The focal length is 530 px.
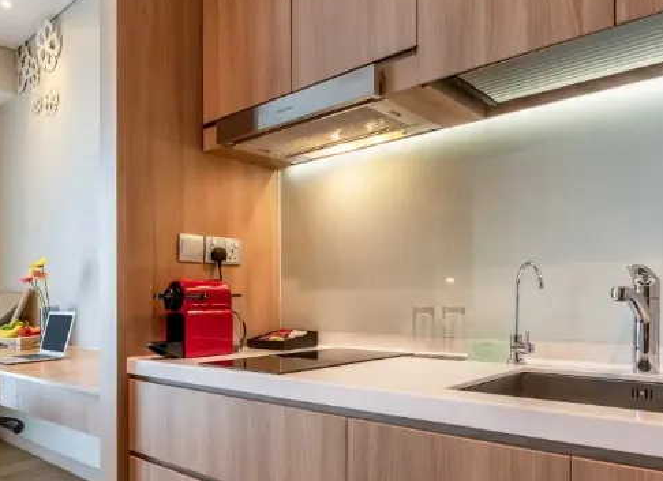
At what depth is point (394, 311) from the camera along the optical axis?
5.88ft

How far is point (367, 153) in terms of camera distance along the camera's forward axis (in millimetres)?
1939

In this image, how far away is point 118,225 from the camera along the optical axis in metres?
1.54

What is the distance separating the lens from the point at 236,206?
76.1 inches

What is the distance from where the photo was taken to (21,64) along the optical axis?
12.4 feet

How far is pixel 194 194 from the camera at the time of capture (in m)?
1.77

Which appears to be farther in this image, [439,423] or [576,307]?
[576,307]

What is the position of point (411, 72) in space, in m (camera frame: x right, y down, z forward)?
(0.19, -0.39, 1.34)

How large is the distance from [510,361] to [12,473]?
314 cm

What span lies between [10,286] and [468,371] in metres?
3.70

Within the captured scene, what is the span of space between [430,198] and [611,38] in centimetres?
70

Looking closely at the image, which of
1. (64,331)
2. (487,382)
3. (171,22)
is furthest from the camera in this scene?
(64,331)

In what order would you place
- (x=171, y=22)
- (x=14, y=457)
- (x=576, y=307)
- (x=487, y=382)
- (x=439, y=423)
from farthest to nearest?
(x=14, y=457) > (x=171, y=22) > (x=576, y=307) > (x=487, y=382) > (x=439, y=423)

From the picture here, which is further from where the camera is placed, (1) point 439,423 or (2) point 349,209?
(2) point 349,209

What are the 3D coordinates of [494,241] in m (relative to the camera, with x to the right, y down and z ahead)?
(0.48, 0.01, 1.60)

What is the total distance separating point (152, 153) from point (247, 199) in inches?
16.8

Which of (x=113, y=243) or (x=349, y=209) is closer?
(x=113, y=243)

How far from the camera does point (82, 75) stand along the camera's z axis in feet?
10.4

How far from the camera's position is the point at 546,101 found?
153 centimetres

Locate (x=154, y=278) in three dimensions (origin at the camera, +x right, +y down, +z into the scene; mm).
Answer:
(-543, 123, 1611)

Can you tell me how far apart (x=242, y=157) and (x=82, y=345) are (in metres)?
1.71

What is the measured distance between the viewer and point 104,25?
1652 millimetres

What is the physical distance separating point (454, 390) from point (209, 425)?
63cm
